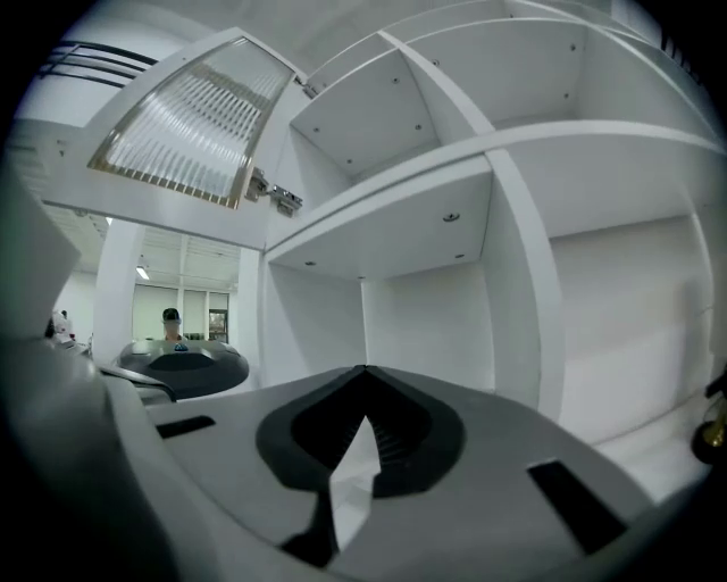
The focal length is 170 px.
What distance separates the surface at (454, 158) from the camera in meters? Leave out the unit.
0.091
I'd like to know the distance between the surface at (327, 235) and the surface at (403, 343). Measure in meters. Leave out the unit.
0.277
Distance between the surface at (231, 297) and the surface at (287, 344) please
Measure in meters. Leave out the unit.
6.243
